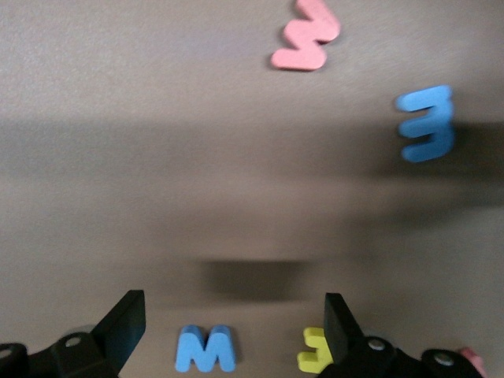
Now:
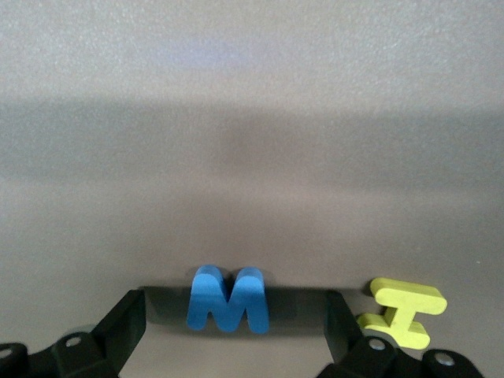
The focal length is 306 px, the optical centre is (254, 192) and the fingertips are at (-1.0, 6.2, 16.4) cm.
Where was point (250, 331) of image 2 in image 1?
[221, 370]
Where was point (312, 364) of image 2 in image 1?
out of view
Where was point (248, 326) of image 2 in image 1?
[220, 367]
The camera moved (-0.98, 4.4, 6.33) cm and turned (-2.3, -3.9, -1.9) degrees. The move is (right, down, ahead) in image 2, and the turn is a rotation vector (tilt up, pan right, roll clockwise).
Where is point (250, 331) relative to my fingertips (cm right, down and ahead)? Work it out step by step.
In image 1: (221, 370)
Lens distortion: small, but the point shifts too little to triangulate reliably
Depth ≈ 15.0 cm
Right of the camera = (x − centre x) × depth ÷ focal length = (250 − 254) × 15.0 ÷ 306 = -0.2 cm
Down from the camera = (y − centre y) × depth ÷ focal length = (331 − 192) × 15.0 ÷ 306 = 6.8 cm
From the fingertips = (right, down, depth) − fingertips = (-0.2, 6.8, 15.0) − (-1.0, 6.2, 16.4) = (0.8, 0.6, -1.4) cm
Would closing now pinch that exact spot? yes
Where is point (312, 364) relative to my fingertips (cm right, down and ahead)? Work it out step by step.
In image 1: out of view, so can't triangulate
Depth ≈ 15.5 cm
Right of the camera = (x − centre x) × depth ÷ focal length = (312 − 254) × 15.5 ÷ 306 = 2.9 cm
Down from the camera = (y − centre y) × depth ÷ focal length = (364 − 192) × 15.5 ÷ 306 = 8.7 cm
From the fingertips = (right, down, depth) − fingertips = (2.9, 8.7, 15.5) − (-1.0, 6.2, 16.4) = (3.9, 2.5, -0.9) cm
Would closing now pinch that exact spot? no
